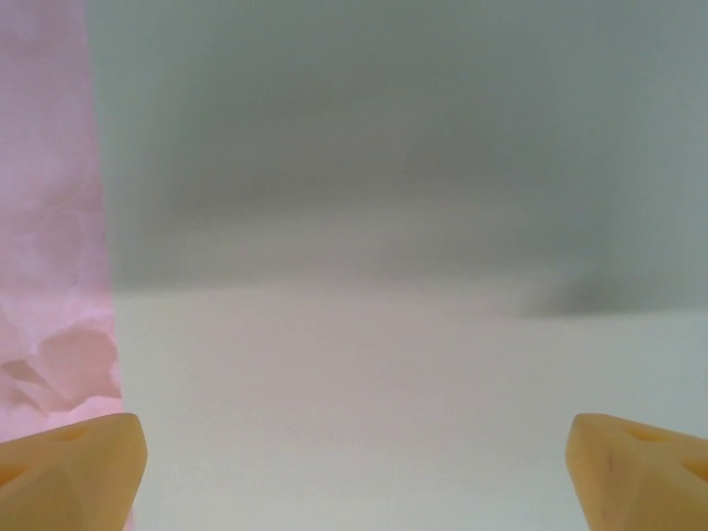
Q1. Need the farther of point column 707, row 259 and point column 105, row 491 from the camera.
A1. point column 707, row 259

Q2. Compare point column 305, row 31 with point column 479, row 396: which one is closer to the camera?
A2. point column 305, row 31

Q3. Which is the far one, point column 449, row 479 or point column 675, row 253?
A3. point column 449, row 479

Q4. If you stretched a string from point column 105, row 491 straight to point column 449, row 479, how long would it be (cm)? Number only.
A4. 10.0

